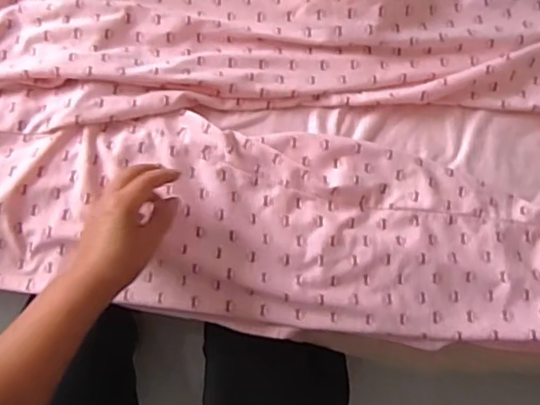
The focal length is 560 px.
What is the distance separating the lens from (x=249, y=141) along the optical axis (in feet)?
1.967

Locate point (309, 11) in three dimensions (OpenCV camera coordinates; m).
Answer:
(0.046, -0.226, 0.638)

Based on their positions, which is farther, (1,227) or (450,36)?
(450,36)

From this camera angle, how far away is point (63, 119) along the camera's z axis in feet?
1.917

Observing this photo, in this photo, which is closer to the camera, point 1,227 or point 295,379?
point 1,227

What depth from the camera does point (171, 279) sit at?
593 mm

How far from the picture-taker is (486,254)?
0.599m

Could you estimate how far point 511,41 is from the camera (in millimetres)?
655

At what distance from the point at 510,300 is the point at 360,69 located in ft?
0.975

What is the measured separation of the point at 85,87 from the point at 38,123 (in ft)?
0.211

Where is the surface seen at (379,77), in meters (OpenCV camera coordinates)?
(0.126, -0.148, 0.645)

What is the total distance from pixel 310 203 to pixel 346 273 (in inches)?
3.20

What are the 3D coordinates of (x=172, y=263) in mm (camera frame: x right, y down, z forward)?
(-104, 60, 591)

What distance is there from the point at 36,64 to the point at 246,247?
0.313 meters

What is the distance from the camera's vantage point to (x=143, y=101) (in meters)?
0.597

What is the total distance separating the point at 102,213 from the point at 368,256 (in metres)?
0.273

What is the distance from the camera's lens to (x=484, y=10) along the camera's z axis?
0.668 m

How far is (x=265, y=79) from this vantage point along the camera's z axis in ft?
2.066

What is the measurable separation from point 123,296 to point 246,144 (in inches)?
8.08

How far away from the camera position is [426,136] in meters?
0.649
